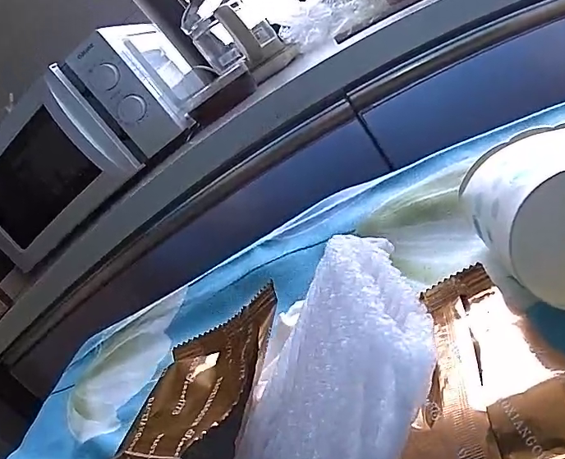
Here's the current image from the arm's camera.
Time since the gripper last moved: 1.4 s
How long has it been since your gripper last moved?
It has been 1.4 seconds since my gripper last moved.
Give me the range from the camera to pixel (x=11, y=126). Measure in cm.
79.6
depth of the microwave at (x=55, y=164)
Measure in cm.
83.1
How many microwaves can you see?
There is one microwave.
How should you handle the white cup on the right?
Grip it gently to avoid crushing it
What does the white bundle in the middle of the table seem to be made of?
Soft plastic foam
